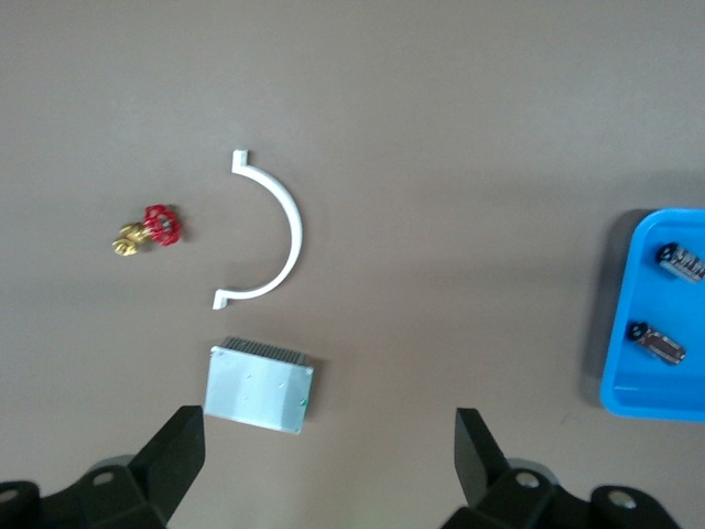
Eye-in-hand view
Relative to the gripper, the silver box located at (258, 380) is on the left.
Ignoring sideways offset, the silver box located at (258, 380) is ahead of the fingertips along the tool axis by 37 centimetres.
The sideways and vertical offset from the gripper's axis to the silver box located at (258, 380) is 11 centimetres to the left and 11 centimetres down.
